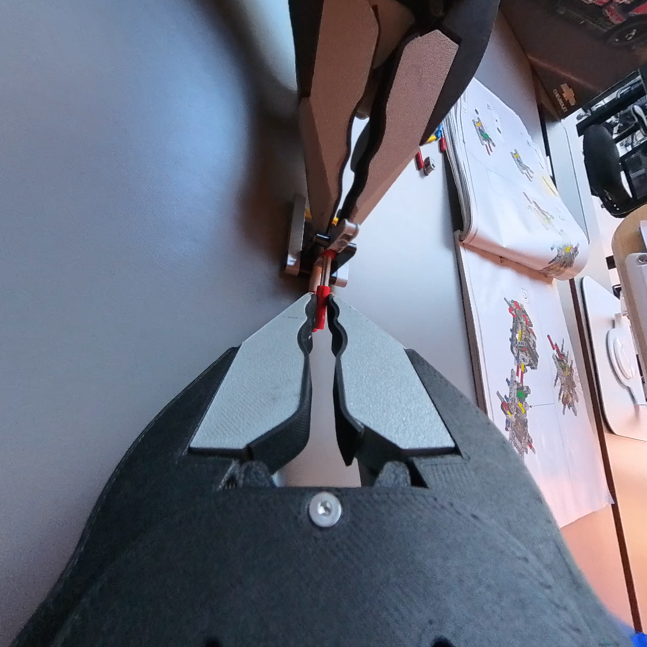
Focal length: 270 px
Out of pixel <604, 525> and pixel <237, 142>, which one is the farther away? Pixel <604, 525>.
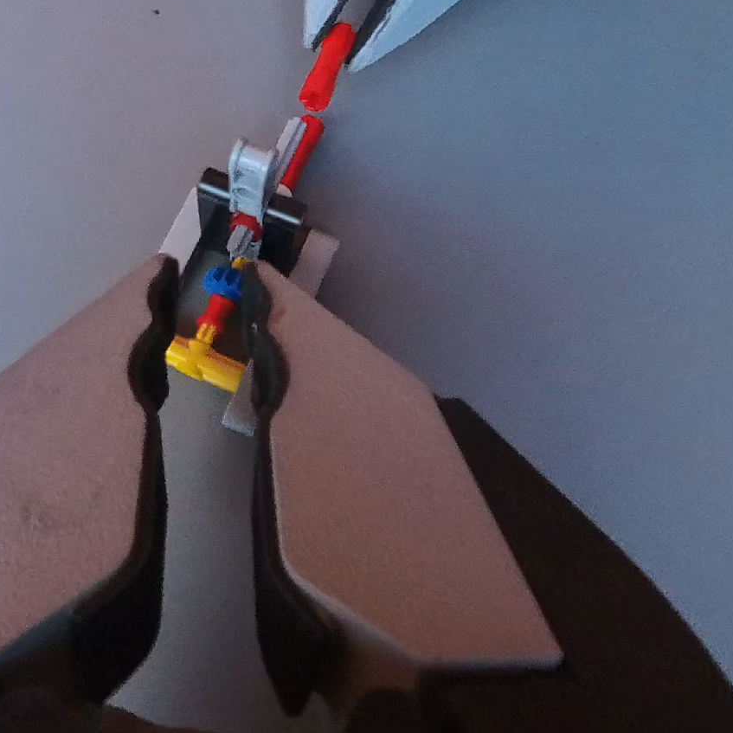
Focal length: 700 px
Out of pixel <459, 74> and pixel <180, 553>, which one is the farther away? Pixel <459, 74>.
